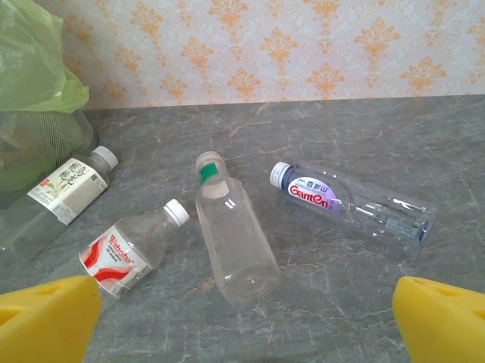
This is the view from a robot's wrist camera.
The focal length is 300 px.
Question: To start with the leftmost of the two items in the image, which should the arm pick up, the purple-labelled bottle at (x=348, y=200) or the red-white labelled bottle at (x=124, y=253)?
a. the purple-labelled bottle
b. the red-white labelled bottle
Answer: b

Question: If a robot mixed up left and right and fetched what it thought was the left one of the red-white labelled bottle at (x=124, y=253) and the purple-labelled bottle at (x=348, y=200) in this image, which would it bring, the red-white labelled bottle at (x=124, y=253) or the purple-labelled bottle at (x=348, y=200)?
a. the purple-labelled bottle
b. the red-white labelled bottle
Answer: a

